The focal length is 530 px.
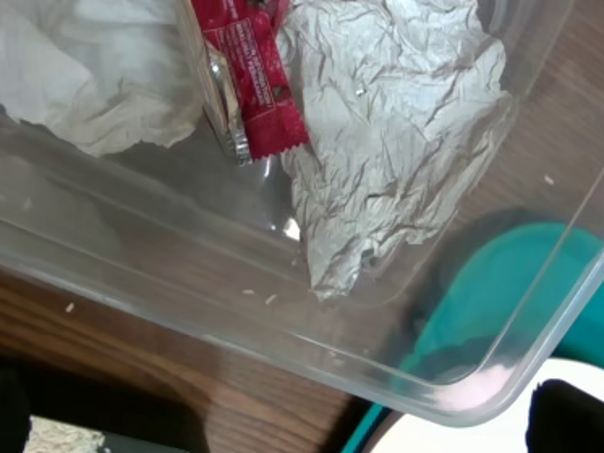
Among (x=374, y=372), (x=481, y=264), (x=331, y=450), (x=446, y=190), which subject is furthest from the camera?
(x=331, y=450)

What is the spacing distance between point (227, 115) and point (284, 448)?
19.3cm

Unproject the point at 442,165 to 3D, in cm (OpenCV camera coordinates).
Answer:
(6.0, -2.6, 22.8)

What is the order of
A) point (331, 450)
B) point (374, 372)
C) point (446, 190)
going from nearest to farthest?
1. point (374, 372)
2. point (446, 190)
3. point (331, 450)

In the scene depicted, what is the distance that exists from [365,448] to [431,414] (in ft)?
0.44

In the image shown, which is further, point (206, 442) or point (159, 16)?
point (206, 442)

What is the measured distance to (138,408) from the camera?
9.91 inches

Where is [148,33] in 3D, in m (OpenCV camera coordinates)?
(-0.057, -0.072, 0.190)

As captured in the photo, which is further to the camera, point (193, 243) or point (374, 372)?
point (193, 243)

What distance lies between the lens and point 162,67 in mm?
197

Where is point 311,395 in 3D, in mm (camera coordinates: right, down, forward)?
(5, 89, 278)

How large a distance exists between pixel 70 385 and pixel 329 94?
182 mm

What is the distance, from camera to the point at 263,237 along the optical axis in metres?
0.25

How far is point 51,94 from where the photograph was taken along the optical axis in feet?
0.62

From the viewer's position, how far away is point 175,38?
0.19 m

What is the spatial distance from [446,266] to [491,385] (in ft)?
0.31

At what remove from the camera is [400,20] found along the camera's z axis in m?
0.21

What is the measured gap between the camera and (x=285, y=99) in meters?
0.17

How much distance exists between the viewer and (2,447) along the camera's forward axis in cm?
8.6

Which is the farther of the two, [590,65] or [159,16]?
[590,65]

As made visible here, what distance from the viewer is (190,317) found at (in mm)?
142

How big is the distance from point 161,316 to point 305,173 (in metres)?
0.10
